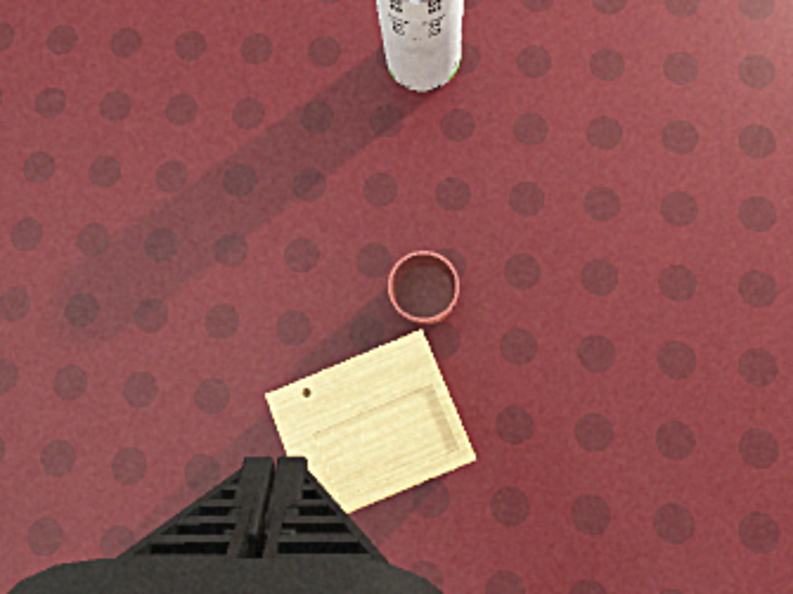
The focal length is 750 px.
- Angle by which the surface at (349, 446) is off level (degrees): 0
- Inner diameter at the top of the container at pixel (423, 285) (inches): 1.6
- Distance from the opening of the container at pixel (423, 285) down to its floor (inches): 1.4
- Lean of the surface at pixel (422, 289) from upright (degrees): 90
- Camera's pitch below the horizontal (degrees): 82
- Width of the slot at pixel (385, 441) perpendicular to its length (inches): 1.6
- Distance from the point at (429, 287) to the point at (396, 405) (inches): 3.7
